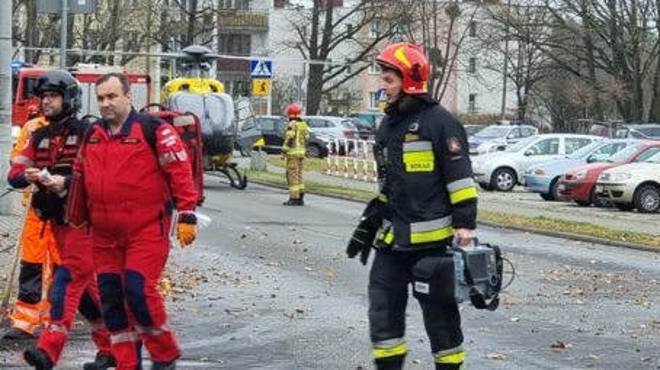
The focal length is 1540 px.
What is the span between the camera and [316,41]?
250 feet

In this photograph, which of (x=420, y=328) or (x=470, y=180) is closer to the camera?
(x=470, y=180)

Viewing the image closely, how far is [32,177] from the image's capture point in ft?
31.4

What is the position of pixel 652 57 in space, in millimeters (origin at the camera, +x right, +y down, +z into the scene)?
(12894, -5121, 61952)

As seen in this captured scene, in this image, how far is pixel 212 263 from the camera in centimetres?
1703

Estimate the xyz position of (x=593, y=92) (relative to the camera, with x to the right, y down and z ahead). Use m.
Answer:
(10.78, -3.80, 63.20)

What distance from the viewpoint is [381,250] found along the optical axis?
8607 mm

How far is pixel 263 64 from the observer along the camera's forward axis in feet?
131

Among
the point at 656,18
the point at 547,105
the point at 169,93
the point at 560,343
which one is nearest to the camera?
the point at 560,343

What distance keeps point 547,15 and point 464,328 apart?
51.4 m

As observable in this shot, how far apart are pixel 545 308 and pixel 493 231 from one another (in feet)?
37.3

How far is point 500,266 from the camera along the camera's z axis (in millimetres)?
8563

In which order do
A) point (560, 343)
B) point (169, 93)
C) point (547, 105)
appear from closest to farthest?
point (560, 343) → point (169, 93) → point (547, 105)

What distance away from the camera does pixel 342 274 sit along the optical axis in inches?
634

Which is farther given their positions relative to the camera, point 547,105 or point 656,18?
point 547,105

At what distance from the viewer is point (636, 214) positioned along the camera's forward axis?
31.7 m

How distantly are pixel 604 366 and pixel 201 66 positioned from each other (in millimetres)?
29655

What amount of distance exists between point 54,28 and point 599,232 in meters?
46.0

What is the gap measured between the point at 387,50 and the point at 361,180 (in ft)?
106

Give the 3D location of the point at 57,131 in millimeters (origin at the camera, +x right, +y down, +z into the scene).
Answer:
(-1767, -349, 9995)

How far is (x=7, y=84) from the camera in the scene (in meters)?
20.3

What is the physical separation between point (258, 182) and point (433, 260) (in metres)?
29.0
